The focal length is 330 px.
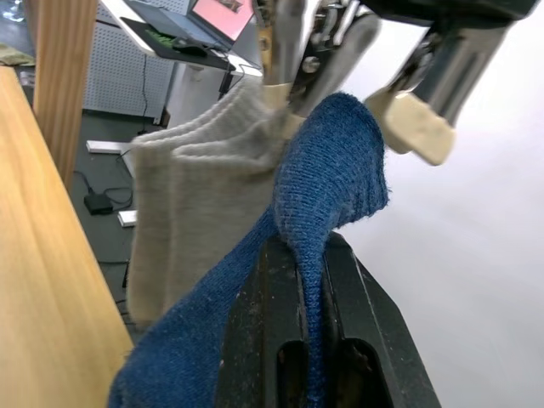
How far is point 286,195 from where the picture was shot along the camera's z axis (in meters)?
0.080

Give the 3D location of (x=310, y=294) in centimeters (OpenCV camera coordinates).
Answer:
(0.8, 2.0, 7.0)

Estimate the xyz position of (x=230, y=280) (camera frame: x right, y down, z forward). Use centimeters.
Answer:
(-1.2, 2.4, 10.1)

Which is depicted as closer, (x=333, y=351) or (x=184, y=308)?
(x=333, y=351)

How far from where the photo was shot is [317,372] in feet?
0.218

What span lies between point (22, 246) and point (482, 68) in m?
0.302

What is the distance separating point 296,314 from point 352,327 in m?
0.011

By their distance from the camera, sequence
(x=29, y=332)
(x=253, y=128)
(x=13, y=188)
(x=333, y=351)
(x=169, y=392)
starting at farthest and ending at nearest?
(x=13, y=188)
(x=29, y=332)
(x=253, y=128)
(x=169, y=392)
(x=333, y=351)

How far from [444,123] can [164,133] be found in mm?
118

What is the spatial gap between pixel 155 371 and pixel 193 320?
0.018 metres

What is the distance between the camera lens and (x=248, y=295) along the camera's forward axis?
0.069m

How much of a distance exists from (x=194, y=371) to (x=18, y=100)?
44.1 centimetres

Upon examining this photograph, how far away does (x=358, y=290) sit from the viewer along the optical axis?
68 mm

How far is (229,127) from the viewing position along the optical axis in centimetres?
15.0

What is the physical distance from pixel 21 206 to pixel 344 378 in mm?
306

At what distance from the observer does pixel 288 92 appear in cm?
13.7

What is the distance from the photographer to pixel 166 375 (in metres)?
0.097

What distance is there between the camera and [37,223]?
0.874 feet

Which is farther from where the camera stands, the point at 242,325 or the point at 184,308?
the point at 184,308

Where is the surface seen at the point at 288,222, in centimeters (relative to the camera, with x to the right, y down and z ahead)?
(0.4, 0.5, 7.8)

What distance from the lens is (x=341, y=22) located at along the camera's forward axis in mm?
114

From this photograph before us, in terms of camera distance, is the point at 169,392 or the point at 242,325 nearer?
the point at 242,325

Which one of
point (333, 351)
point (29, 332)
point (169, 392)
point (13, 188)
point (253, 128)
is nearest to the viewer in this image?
point (333, 351)
